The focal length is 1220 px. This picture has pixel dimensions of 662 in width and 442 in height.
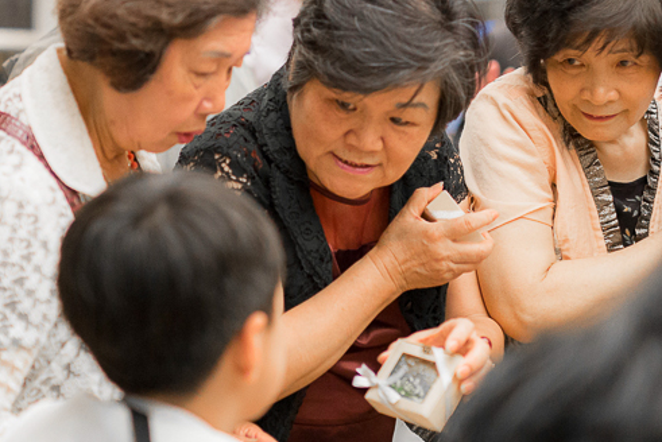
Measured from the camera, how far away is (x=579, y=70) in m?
2.00

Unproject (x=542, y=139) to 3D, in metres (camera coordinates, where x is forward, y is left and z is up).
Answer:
(2.05, -0.34, 0.13)

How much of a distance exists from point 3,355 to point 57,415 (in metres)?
0.27

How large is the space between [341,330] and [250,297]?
0.57 meters

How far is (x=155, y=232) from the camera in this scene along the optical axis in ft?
3.97

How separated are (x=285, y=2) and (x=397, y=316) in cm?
60

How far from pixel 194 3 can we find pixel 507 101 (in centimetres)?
69

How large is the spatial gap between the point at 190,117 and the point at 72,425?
2.03 feet

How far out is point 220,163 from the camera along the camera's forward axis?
1891mm

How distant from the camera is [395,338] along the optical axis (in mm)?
2012

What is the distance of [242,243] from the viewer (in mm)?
1247

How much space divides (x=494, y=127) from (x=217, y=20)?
616 millimetres

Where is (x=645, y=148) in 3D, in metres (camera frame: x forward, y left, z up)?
(2.10, -0.52, 0.12)

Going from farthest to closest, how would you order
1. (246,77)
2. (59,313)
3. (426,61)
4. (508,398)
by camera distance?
(246,77)
(426,61)
(59,313)
(508,398)

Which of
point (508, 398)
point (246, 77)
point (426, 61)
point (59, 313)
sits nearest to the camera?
point (508, 398)

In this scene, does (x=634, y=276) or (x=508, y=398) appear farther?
(x=634, y=276)

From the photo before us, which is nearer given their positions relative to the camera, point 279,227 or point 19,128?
point 19,128

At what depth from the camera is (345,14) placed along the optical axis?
183 centimetres

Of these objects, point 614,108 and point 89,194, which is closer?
point 89,194

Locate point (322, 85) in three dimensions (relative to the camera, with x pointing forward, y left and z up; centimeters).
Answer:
(186, 1, 20)

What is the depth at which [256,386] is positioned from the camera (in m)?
1.31

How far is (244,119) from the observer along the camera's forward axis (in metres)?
1.97

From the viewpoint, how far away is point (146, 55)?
157 cm
